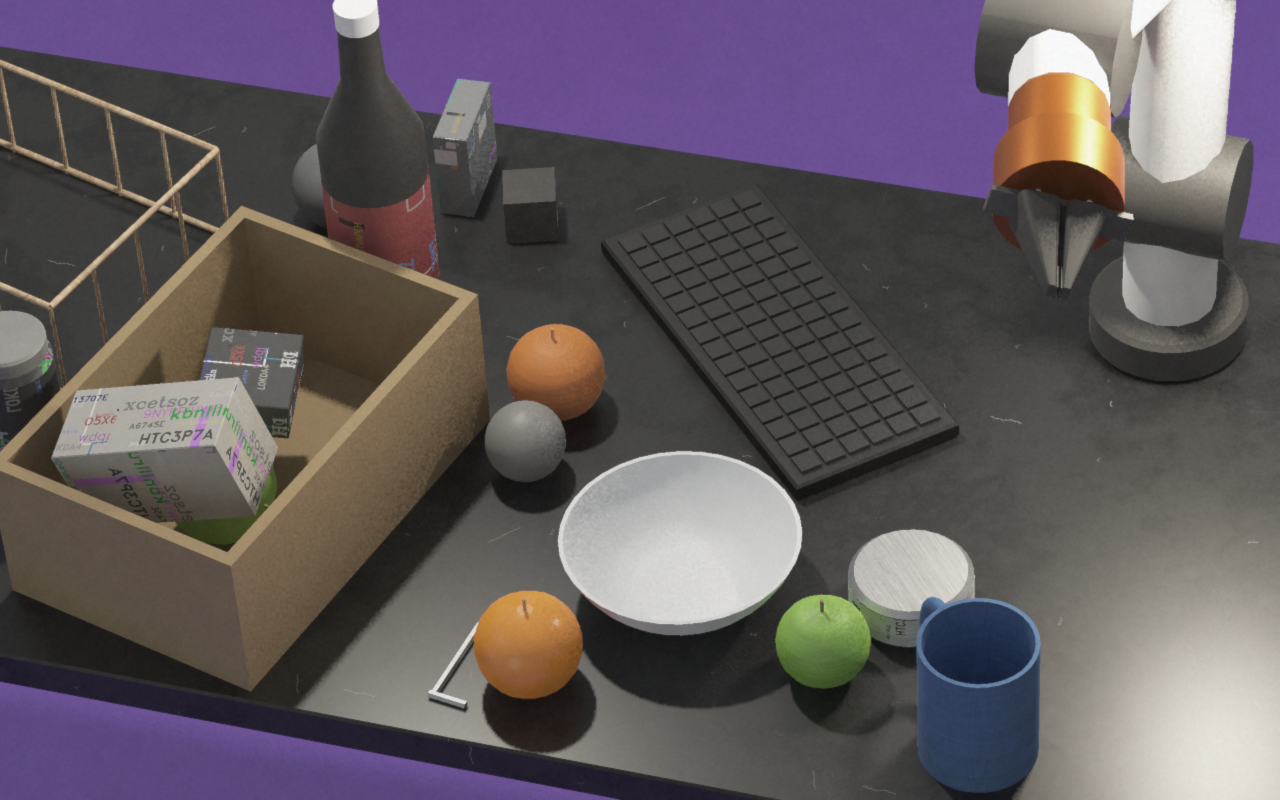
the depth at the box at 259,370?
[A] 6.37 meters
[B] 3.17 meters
[B]
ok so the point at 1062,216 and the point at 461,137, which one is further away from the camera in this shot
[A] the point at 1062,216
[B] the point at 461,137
[B]
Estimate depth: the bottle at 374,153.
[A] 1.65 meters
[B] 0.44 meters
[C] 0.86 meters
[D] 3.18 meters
[D]
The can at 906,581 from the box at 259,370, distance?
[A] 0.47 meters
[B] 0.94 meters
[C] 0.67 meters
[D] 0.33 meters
[A]
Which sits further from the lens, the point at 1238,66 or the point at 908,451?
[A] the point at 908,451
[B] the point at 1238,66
[B]
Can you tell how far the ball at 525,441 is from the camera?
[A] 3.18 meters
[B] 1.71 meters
[A]
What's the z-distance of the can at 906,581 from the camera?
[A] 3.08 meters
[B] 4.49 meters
[A]
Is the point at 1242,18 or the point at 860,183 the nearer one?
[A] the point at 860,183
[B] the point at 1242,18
[A]
